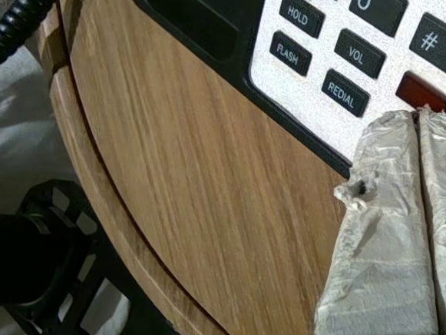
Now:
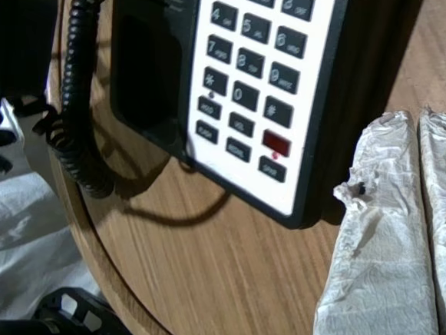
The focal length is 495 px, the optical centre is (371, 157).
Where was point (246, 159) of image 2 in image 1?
[356, 112]
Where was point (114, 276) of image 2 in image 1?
[120, 210]
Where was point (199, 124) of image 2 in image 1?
[279, 38]
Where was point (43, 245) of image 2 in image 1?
[31, 129]
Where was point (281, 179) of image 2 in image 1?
hidden
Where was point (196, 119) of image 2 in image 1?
[274, 29]
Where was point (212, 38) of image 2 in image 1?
out of view
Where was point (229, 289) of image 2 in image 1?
[279, 264]
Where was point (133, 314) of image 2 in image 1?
[143, 263]
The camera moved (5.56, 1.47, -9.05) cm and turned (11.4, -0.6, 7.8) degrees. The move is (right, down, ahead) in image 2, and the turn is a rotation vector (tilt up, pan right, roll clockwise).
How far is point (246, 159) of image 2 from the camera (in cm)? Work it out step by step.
Match in image 1: (356, 112)
Lens distortion: small
With the camera's turn undone = (356, 112) rotated by (-11.4, 0.6, -7.8) degrees = (362, 213)
Disparity in x = 362 - 246 = 116 px
Pixels from centre = 362 - 371 = -9 px
Depth = (focal length * move right - pixels from centre * move ahead) / disparity = (495 * 5.56 - (-9) * (-9.05)) / 116 = (2752.2 - 81.45) / 116 = 2670.75 / 116 = 23.0 cm
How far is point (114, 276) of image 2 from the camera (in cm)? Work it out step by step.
Match in image 1: (120, 210)
Lens distortion: small
With the camera's turn undone = (120, 210) rotated by (-11.4, 0.6, -7.8) degrees = (131, 348)
Disparity in y = 348 - 276 = 72 px
Pixels from centre = 348 - 157 = 191 px
Depth = (focal length * move down - pixels from centre * move ahead) / disparity = (495 * 1.47 - 191 * (-9.05)) / 72 = (727.65 - (-1728.55)) / 72 = 2456.2 / 72 = 34.1 cm
